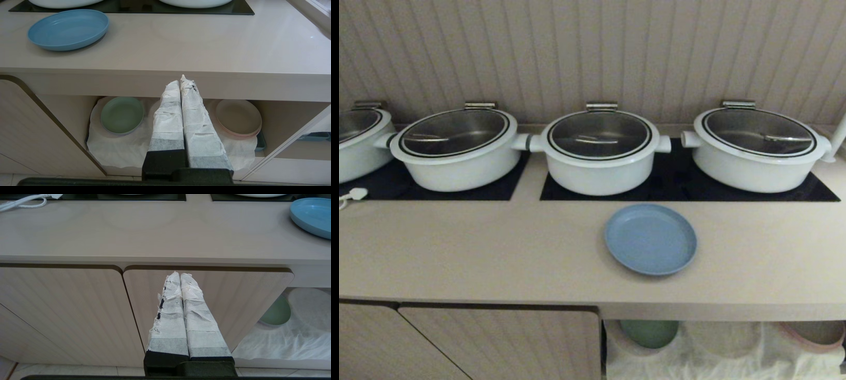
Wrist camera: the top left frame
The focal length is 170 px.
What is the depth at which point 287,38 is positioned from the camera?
410 millimetres

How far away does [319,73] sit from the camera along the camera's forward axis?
0.328 metres

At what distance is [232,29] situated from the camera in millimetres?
438

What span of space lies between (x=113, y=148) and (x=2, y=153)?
47.2cm

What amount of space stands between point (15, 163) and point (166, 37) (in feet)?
3.235

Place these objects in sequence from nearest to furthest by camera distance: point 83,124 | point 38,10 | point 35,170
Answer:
point 38,10
point 83,124
point 35,170

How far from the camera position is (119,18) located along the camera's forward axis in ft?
1.563

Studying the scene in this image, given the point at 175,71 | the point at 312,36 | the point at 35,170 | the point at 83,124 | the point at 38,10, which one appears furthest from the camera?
the point at 35,170

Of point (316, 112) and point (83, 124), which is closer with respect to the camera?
point (316, 112)

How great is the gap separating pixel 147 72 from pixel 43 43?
0.271 m

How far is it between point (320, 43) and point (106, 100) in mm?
790

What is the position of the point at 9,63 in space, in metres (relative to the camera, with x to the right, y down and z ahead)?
(-0.333, -0.065, 0.348)

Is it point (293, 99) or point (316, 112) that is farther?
point (316, 112)

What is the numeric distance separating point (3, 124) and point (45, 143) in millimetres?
150

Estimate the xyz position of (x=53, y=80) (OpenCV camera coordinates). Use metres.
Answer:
(-0.252, -0.030, 0.366)

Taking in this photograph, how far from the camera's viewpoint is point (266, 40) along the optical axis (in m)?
0.402

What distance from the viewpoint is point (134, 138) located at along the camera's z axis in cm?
69.7

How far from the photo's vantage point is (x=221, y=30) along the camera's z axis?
1.424 ft

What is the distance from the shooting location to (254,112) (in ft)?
2.362

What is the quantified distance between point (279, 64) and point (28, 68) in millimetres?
524

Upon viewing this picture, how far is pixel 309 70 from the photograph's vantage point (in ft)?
1.091

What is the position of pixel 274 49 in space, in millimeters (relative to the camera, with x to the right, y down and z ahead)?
(250, -103, 380)
